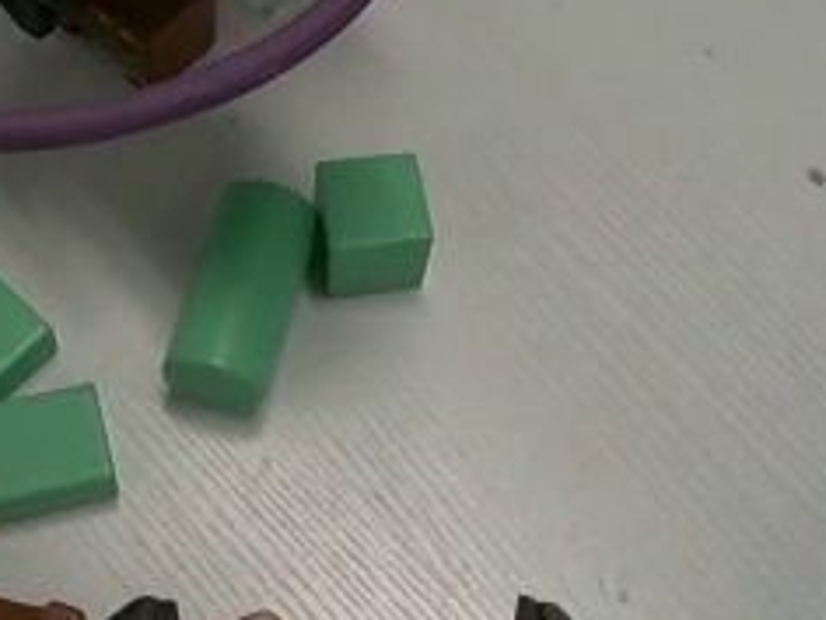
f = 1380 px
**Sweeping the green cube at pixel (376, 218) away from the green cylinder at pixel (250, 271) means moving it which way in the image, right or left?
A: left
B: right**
B

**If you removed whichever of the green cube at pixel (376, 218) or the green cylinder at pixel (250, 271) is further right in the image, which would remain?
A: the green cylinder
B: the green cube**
A

